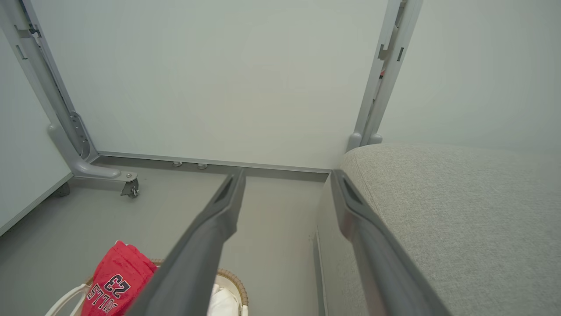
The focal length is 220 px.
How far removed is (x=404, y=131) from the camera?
2.204 feet

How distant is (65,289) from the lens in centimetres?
45.3

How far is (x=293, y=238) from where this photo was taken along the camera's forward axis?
0.595 meters

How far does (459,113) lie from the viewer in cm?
62.8

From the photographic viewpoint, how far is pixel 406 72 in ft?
1.908

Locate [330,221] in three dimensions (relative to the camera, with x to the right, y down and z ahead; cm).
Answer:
(9.5, 12.2, 40.6)

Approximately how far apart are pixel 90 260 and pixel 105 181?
0.279 metres

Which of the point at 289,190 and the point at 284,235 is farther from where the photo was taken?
the point at 289,190

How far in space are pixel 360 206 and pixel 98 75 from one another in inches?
32.19

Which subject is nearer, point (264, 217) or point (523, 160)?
point (523, 160)

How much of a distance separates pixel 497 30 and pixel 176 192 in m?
1.022

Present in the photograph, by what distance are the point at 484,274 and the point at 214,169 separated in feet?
2.578

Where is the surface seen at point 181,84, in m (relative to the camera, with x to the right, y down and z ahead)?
(-0.289, -0.210, 0.623)

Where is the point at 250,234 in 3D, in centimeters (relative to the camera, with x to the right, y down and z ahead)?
(-8.5, 21.7, 60.0)

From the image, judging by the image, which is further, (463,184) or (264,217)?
(264,217)

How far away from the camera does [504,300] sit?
0.171m

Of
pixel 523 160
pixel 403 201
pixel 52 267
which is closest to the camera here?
pixel 403 201

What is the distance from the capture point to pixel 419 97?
612 mm

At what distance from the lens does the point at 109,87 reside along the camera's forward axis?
630mm

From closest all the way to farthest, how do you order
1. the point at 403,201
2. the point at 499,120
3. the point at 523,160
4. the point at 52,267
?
the point at 403,201 < the point at 523,160 < the point at 52,267 < the point at 499,120

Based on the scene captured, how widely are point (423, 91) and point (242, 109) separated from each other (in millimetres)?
526

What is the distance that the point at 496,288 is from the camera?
0.182m

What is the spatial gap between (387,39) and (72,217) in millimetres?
1024
